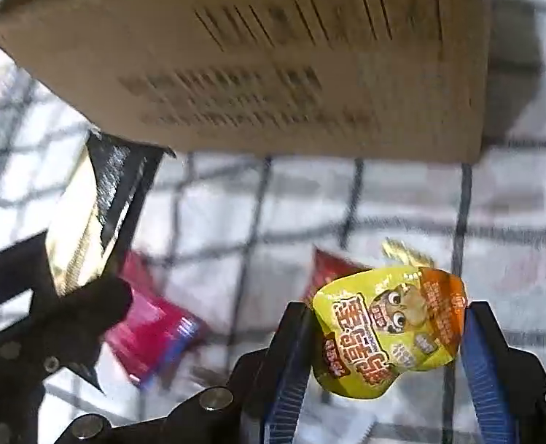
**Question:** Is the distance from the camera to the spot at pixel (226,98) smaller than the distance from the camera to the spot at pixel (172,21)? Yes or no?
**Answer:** no

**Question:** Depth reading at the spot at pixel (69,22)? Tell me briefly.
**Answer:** Estimated at 16.1 centimeters.

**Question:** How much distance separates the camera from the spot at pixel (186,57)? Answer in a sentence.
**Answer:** It's about 17.3 centimeters away.

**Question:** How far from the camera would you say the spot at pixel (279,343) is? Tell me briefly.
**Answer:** Estimated at 10.3 centimeters.

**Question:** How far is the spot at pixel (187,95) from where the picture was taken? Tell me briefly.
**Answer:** About 20.7 centimeters from the camera.

